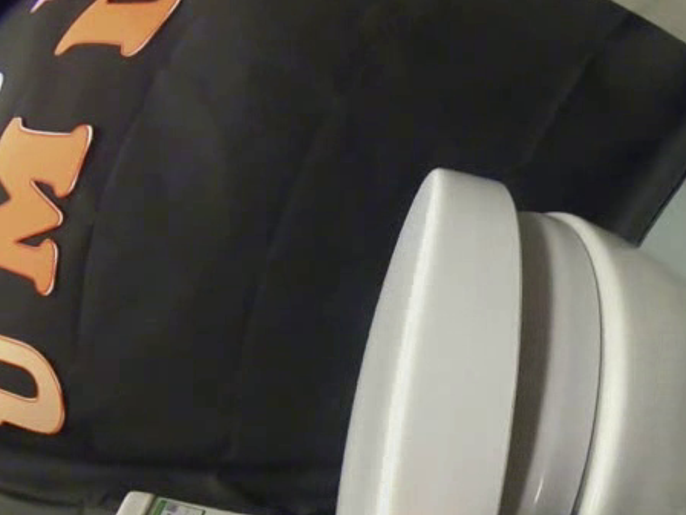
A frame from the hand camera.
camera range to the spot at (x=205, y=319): 98.2 cm.
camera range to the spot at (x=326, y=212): 90.2 cm.
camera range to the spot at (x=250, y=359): 102.5 cm.
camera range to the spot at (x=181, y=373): 102.7 cm.
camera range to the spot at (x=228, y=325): 99.4 cm.
